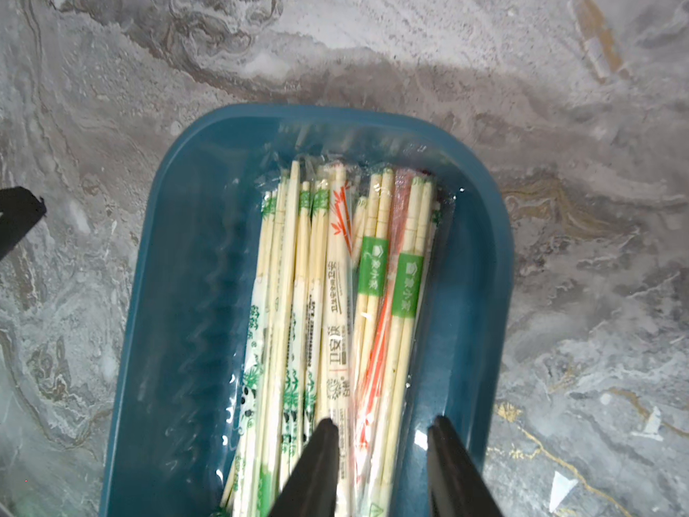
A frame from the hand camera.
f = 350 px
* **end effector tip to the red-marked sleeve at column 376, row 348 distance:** 7.6 cm
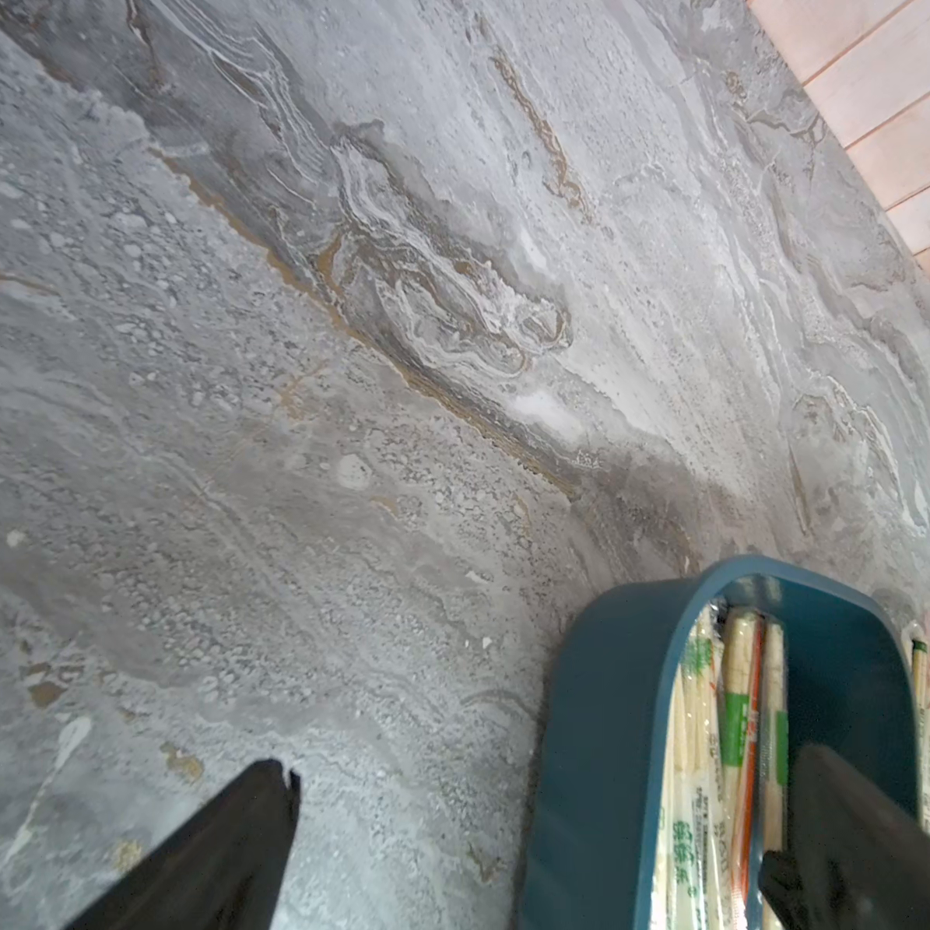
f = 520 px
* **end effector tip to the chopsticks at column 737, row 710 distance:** 14.9 cm
